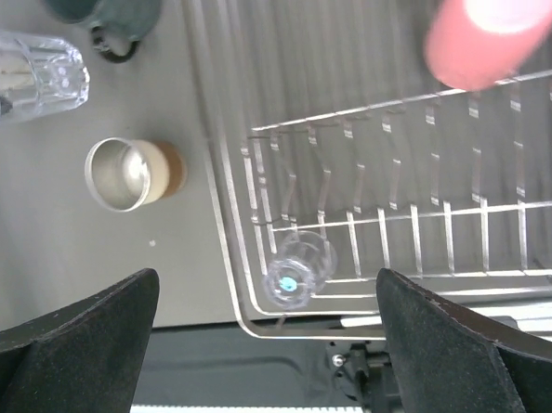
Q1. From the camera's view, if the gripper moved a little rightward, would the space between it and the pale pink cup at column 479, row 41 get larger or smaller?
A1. smaller

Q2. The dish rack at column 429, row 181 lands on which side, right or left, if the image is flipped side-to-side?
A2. left

